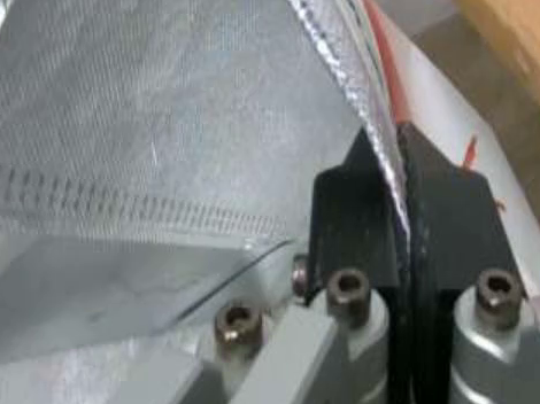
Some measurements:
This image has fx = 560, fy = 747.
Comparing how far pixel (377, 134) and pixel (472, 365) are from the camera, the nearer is pixel (472, 365).
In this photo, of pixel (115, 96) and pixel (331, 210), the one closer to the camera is pixel (331, 210).
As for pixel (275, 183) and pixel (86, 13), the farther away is pixel (275, 183).
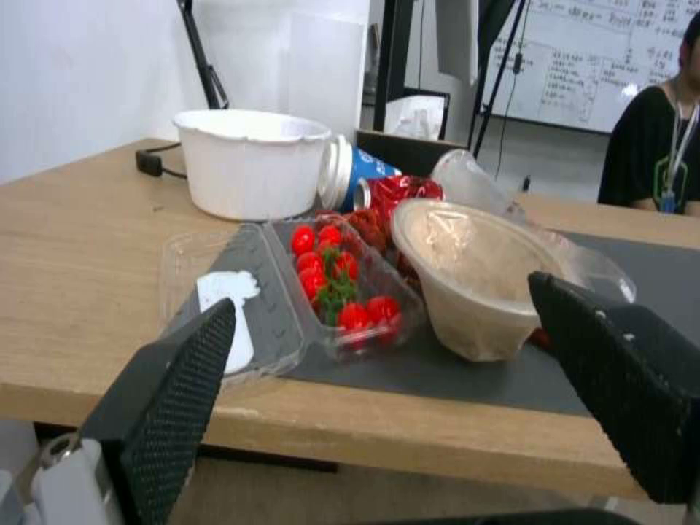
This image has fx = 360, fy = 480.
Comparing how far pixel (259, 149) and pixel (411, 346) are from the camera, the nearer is pixel (411, 346).
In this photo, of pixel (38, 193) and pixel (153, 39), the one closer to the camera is pixel (38, 193).
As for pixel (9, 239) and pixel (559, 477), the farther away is pixel (9, 239).
